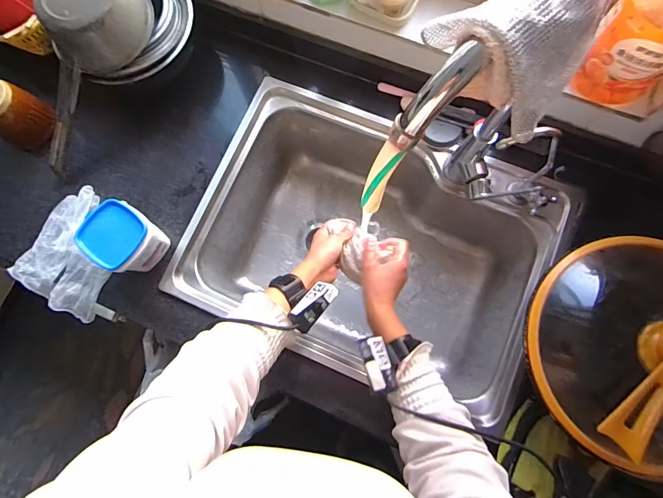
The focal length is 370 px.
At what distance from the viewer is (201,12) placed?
0.686 metres

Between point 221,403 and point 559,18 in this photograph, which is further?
point 221,403

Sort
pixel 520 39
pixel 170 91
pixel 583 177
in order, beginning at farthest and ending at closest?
pixel 583 177, pixel 170 91, pixel 520 39

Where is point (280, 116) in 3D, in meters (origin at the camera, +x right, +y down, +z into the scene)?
(-0.099, -0.259, 0.716)

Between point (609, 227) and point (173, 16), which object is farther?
point (609, 227)

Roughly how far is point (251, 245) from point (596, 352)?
2.186 ft

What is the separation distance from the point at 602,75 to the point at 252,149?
0.562 meters

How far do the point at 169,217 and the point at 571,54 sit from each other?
63.0cm

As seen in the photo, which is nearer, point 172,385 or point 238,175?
point 172,385

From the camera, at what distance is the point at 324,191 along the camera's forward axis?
2.882 feet

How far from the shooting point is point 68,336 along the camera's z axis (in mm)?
1322

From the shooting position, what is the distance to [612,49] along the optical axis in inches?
18.57

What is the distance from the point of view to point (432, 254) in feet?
2.769

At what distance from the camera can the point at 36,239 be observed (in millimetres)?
663

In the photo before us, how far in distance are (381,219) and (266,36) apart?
0.458 metres

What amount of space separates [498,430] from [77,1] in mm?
921

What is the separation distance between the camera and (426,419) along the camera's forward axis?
16.49 inches

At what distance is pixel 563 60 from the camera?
10.48 inches

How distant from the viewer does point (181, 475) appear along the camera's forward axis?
27.9 centimetres

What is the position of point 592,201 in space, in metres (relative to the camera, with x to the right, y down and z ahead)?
(0.575, -0.105, 0.806)

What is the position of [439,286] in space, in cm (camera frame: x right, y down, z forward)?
(24.6, 8.5, 82.9)

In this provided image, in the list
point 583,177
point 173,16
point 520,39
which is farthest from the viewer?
point 583,177

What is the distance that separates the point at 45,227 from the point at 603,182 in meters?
1.100
